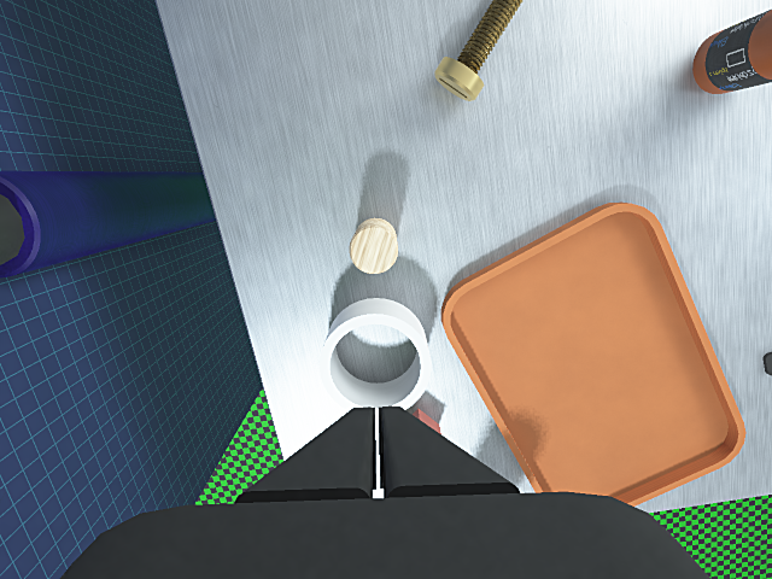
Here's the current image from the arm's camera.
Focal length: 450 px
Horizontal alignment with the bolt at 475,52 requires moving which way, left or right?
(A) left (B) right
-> B
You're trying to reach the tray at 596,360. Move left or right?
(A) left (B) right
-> B
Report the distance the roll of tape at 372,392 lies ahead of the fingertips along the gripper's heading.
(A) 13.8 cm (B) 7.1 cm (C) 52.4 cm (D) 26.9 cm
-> D
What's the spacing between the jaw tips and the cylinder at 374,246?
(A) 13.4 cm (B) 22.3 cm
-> B
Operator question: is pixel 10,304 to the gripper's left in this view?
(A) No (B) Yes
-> B
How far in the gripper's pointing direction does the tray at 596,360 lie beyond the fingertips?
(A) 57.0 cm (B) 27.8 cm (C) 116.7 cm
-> B
